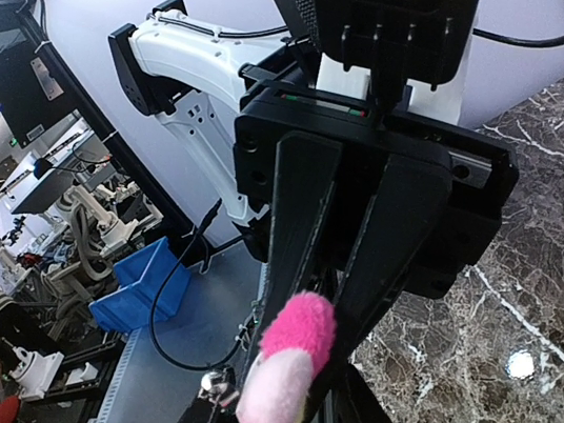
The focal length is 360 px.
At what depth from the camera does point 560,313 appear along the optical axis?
280 millimetres

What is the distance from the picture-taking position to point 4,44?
576mm

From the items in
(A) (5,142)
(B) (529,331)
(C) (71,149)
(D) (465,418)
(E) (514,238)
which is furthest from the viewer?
(A) (5,142)

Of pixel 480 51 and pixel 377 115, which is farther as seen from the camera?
pixel 480 51

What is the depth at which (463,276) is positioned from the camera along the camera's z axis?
0.40 metres

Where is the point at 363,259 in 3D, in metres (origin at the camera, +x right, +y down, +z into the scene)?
(0.021, 0.012, 0.090)

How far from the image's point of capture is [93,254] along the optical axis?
7.687 feet

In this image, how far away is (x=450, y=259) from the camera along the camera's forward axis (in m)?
0.13

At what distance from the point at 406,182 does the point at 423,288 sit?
0.200 feet

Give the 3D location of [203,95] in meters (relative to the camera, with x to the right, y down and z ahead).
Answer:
(-0.096, -0.141, 0.418)

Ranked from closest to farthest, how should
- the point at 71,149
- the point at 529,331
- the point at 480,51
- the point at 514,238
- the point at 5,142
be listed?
1. the point at 529,331
2. the point at 514,238
3. the point at 480,51
4. the point at 71,149
5. the point at 5,142

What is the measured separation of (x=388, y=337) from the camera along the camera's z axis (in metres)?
0.40

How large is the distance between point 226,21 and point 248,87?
0.42 metres

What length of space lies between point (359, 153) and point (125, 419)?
647mm

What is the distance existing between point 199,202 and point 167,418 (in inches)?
17.81

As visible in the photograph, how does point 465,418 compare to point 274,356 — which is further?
point 465,418

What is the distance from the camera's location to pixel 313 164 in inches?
4.03

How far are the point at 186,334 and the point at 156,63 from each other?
498 mm

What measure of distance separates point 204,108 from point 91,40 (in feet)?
1.28

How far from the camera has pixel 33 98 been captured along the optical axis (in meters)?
0.68

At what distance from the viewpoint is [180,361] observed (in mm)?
583

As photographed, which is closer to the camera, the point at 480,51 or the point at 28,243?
the point at 480,51

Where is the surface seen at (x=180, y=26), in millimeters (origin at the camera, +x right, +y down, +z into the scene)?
(-102, -183, 317)
